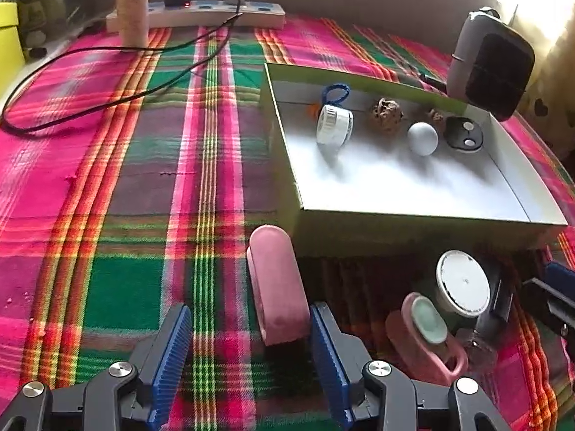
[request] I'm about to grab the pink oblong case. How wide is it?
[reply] about 1.9 cm
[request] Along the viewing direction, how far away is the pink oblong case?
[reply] about 11.6 cm
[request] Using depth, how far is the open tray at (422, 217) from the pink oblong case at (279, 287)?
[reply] about 7.3 cm
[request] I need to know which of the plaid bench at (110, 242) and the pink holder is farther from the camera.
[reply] the plaid bench
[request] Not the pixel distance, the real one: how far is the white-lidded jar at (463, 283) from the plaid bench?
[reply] about 17.2 cm
